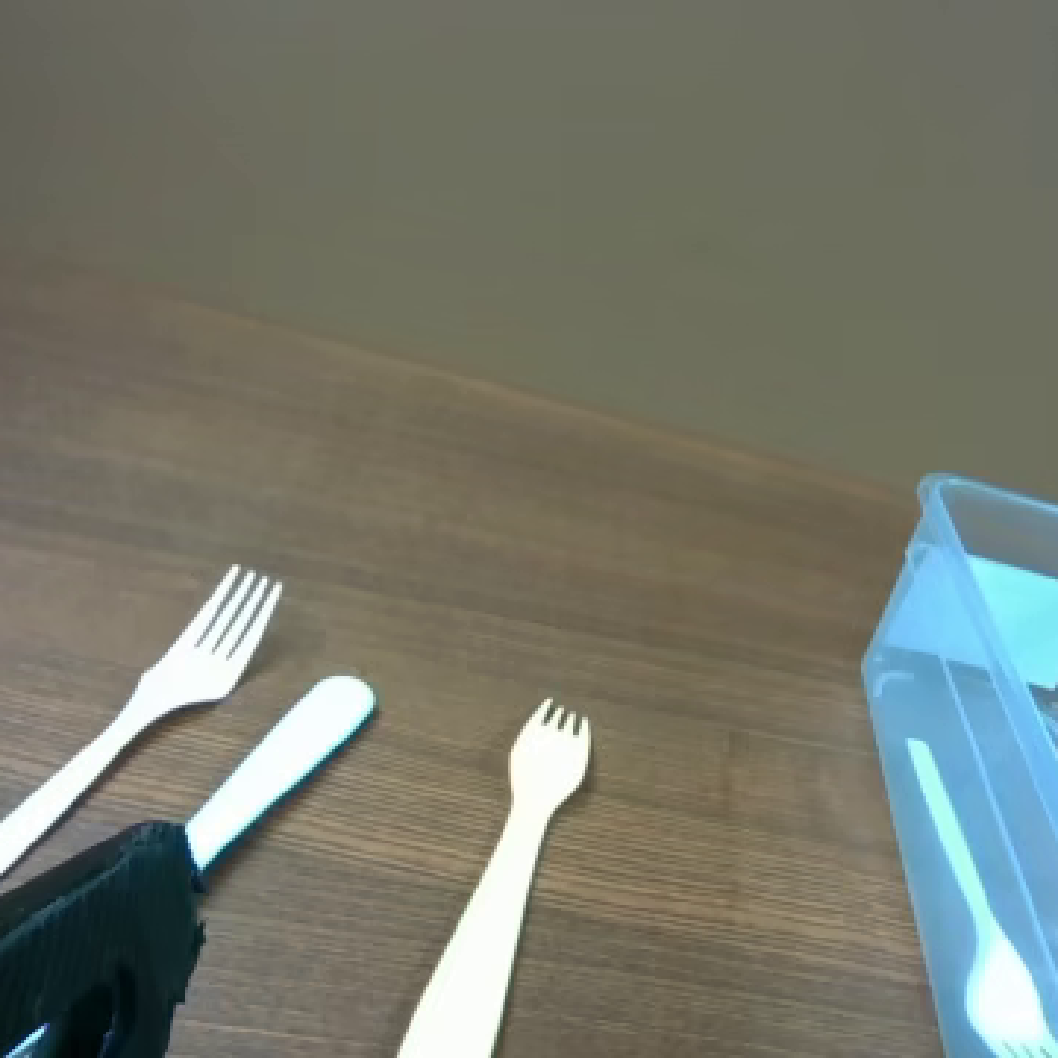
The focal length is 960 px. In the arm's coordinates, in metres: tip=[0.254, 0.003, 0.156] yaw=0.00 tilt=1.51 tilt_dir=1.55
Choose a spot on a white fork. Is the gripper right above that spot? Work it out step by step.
White fork: at (195, 674)
Going straight down, the gripper lands: below the image
Error right in the image ≈ -0.116 m
Error up in the image ≈ 0.195 m
Image right, in the arm's axes = (cos(yaw), sin(yaw)) = (cos(0.00), sin(0.00)) = (1.000, 0.000)
Image up, in the arm's axes = (-sin(yaw), cos(yaw)) = (0.000, 1.000)
Move = error right * image right + error up * image up = -0.116 * (1.000, 0.000) + 0.195 * (0.000, 1.000) = (-0.116, 0.195) m
Goal = tip + move = (0.254, 0.003) + (-0.116, 0.195) = (0.138, 0.198) m
Distance to move = sqrt((-0.116)^2 + 0.195^2) = 0.227 m
Lined up (within 0.02 m)? 0.227 >= 0.02, so no
